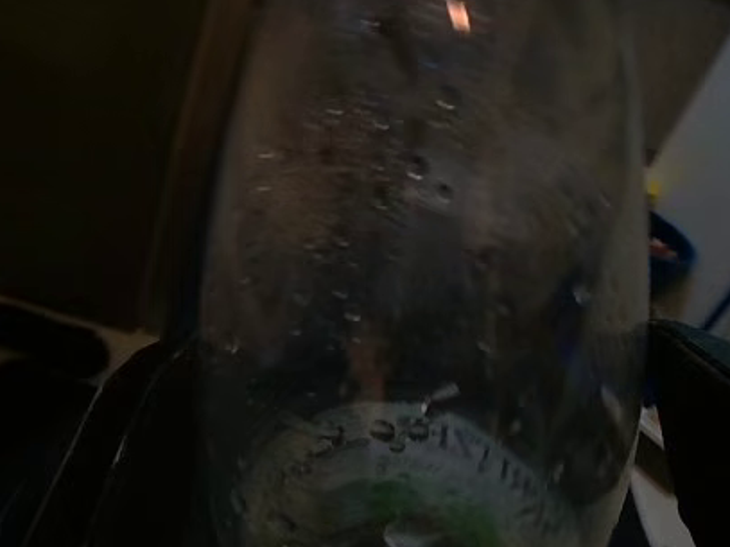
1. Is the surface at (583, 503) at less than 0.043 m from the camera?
no
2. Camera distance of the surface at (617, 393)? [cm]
9.8 cm
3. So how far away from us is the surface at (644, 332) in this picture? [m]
0.101 m
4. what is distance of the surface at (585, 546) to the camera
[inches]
4.0 in
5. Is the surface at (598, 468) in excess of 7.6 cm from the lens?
yes
